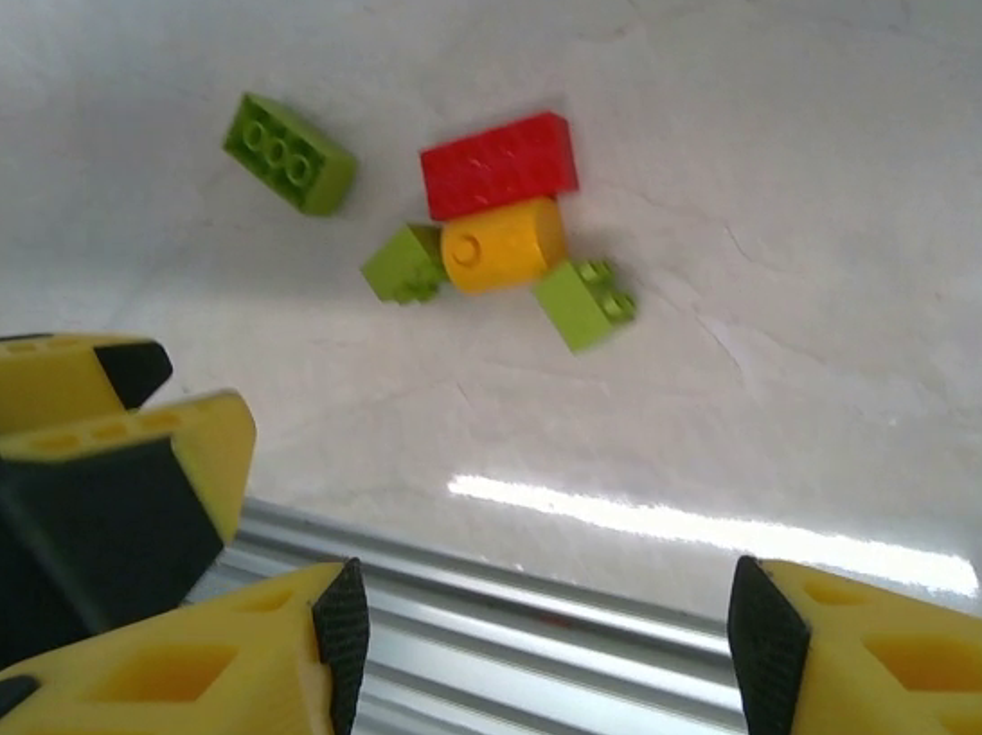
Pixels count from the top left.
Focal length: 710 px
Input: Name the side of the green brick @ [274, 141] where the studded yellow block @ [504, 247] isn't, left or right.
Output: left
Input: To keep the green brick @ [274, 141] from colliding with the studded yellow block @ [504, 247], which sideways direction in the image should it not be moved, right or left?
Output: right
